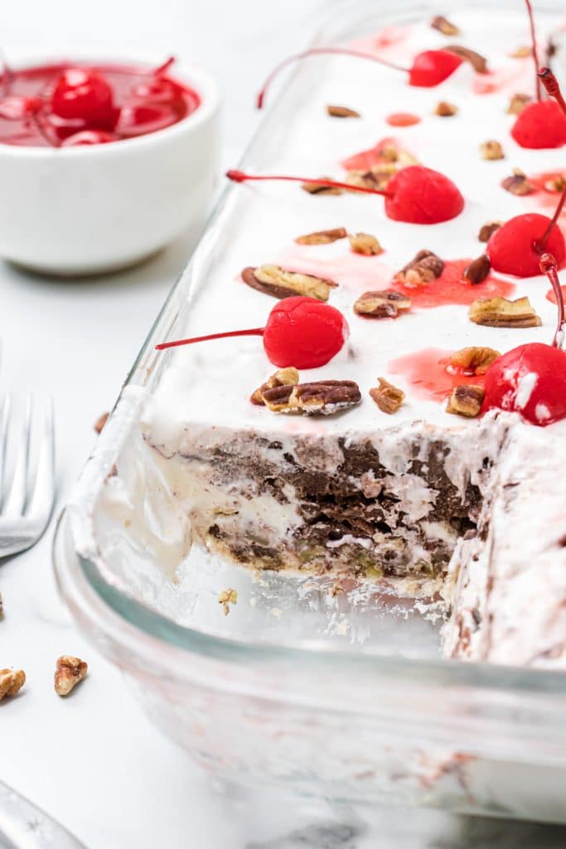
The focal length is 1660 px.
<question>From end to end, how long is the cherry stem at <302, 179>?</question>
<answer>I'd put the cherry stem at <302, 179> at 0.039 metres.</answer>
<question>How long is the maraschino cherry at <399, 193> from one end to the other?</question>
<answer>I make the maraschino cherry at <399, 193> about 0.054 metres.</answer>
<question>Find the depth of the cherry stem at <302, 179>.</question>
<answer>Around 0.393 metres.</answer>
